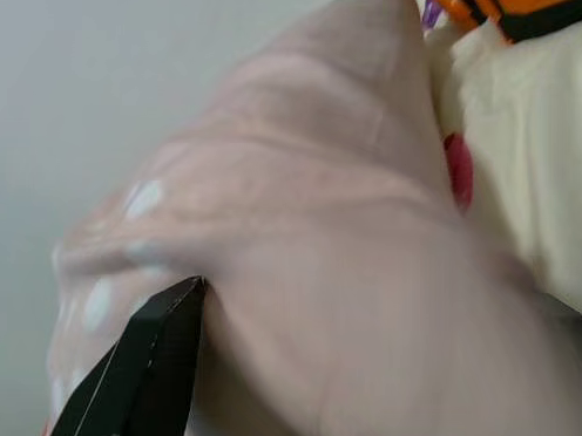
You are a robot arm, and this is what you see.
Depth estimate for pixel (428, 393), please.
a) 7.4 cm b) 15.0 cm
a
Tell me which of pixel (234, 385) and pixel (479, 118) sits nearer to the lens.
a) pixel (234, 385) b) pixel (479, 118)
a
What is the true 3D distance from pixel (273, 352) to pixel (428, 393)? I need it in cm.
3.2 cm
